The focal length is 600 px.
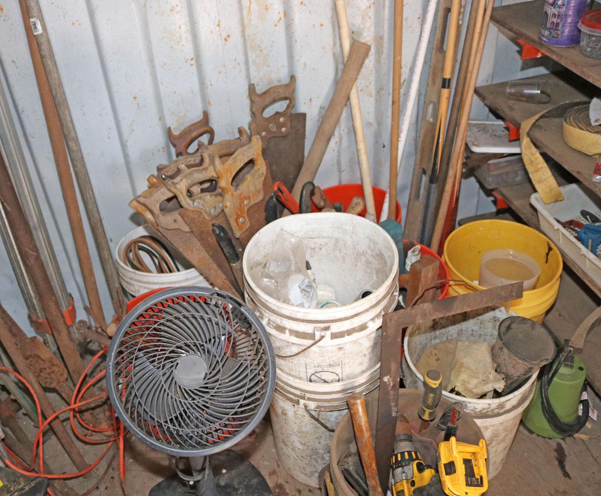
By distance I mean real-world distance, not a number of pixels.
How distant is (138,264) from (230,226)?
0.46 meters

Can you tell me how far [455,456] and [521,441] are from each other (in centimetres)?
79

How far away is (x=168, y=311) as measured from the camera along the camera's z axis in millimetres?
1513

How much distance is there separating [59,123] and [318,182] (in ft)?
3.39

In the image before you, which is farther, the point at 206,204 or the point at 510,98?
the point at 510,98

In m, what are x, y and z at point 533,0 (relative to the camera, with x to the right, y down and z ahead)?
(0.88, -0.94, 2.25)

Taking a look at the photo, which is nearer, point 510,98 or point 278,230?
point 278,230

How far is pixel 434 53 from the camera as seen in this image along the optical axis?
2.18m

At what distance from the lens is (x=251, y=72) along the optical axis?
2.11 meters

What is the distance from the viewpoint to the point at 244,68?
82.4 inches

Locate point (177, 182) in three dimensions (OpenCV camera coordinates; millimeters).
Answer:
(-370, -196, 1791)

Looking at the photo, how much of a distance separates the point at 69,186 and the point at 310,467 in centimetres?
125

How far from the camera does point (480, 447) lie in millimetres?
1568

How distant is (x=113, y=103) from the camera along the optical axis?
2021 millimetres

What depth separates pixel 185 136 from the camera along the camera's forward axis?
6.88 ft

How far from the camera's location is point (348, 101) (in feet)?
7.41

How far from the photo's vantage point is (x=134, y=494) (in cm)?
211

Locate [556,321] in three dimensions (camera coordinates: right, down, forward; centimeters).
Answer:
(103, 29, 239)

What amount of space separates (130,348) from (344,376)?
24.0 inches

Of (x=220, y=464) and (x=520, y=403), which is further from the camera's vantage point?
(x=220, y=464)

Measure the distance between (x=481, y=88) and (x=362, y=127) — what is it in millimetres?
540
